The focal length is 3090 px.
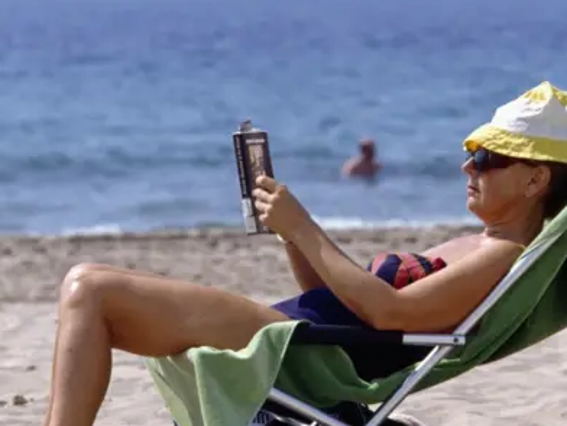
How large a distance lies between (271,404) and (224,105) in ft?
184

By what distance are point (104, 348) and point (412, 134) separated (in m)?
44.1

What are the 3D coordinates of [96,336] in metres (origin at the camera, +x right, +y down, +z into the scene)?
(-0.46, 0.31, 7.64)

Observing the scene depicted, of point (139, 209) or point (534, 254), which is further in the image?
point (139, 209)

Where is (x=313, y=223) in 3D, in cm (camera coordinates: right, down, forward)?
(7, 3, 779)

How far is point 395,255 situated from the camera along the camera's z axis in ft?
26.9

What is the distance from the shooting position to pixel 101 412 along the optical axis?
11121 mm

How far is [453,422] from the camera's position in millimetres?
10616

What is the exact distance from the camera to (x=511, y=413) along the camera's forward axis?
35.3ft

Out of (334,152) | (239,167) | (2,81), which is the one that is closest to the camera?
(239,167)

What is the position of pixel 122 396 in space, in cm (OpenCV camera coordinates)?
(-61, 69, 1168)

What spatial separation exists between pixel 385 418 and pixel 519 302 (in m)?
0.46

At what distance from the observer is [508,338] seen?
319 inches

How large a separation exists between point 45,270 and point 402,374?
11.4 m

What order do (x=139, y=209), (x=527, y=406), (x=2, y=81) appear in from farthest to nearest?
(x=2, y=81)
(x=139, y=209)
(x=527, y=406)

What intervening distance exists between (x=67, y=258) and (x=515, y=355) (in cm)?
776

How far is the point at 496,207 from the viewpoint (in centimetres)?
816

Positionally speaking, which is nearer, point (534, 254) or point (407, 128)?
point (534, 254)

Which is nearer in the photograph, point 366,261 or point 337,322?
point 337,322

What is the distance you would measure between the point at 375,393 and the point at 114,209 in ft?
79.7

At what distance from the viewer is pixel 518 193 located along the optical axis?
8.13 meters

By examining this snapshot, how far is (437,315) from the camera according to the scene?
25.6ft

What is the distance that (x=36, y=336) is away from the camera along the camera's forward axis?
14.3 m
